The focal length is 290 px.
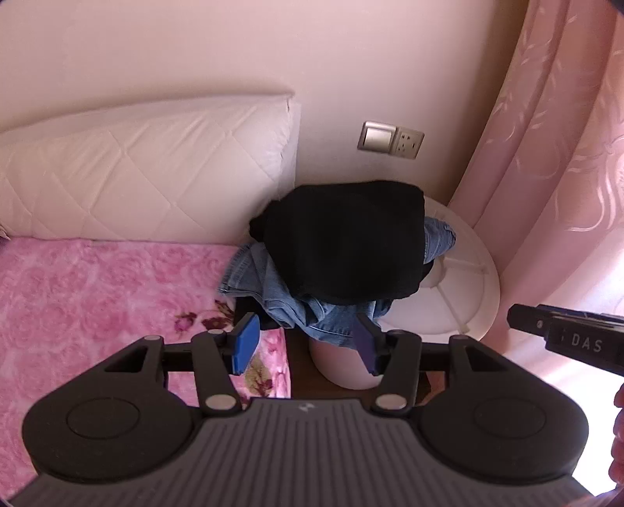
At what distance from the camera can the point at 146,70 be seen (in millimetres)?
508

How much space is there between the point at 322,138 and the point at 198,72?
356 millimetres

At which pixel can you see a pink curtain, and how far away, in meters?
(546, 155), 0.472 meters

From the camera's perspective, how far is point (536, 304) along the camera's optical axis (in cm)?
52.8

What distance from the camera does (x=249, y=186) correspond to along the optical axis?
0.586 metres

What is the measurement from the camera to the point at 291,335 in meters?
1.117

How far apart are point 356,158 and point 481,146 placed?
1.196 feet

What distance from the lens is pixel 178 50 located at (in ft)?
1.622

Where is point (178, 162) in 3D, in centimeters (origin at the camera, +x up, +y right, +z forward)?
(17.0, -25.1, 51.8)

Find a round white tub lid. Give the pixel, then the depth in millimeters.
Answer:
[456, 296], 638 millimeters

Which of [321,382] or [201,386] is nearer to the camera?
[201,386]

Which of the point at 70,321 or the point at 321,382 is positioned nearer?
the point at 70,321

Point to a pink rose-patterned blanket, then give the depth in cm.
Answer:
[97, 296], 49.7 cm

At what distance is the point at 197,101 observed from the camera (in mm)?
506

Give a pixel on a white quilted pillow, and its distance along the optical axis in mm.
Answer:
(148,164), 509 mm

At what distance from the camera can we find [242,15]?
461mm

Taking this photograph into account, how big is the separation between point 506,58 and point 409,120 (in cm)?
38.1

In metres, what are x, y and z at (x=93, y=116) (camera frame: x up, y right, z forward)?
(0.300, -0.481, 0.479)

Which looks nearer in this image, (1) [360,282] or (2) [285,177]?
(1) [360,282]

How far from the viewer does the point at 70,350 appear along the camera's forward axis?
41.7cm

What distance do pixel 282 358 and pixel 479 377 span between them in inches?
21.69

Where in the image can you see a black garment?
[343,242]
